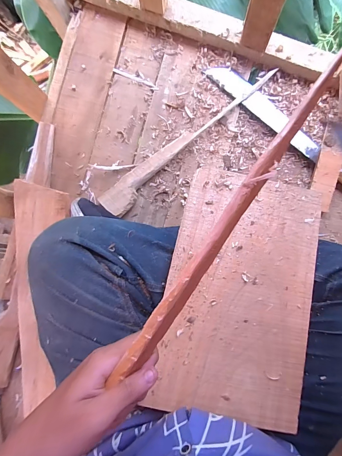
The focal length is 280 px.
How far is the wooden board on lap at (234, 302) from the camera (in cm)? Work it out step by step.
Edges: (271, 180), (222, 415)
Actual size ≈ 33.1 cm
Apparent size = √((271 - 222)² + (415 - 180)²) = 240 px
Depth = focal length · actual size / apparent size = 280 · 33.1 / 240 = 38.6 cm
